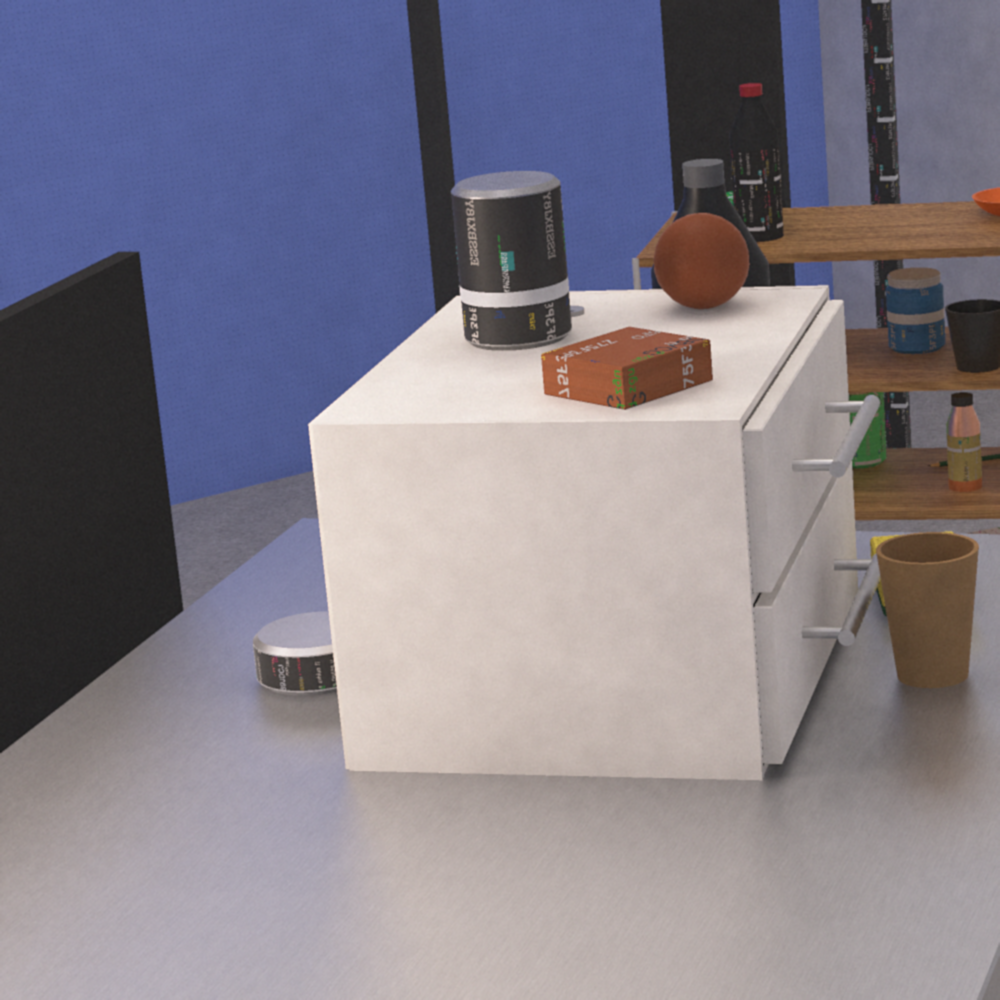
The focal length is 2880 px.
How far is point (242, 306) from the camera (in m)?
5.539
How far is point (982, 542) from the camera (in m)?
2.207
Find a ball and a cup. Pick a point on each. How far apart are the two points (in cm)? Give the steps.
Ball: at (701, 261), depth ≈ 197.5 cm
Cup: at (929, 605), depth ≈ 189.8 cm
Offset in the image plane ≈ 27.4 cm
Depth offset = 197.5 - 189.8 = 7.7 cm
Straight-line distance = sqrt(offset in the image plane^2 + depth offset^2) = sqrt(27.4^2 + 7.7^2) = 28.5 cm
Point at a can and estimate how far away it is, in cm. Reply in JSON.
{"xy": [296, 655], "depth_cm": 199.9}
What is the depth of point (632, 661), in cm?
179.5
